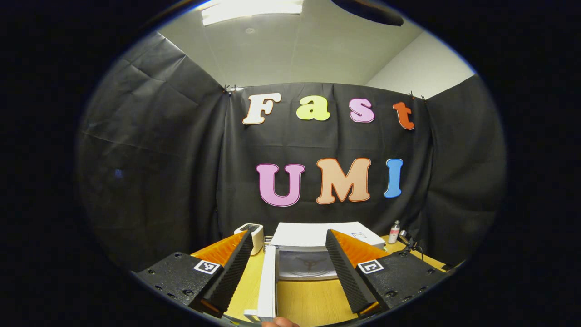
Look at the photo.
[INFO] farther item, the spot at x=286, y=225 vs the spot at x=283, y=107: spot at x=283, y=107
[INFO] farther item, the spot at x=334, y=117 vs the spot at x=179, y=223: spot at x=334, y=117
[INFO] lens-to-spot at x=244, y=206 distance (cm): 93
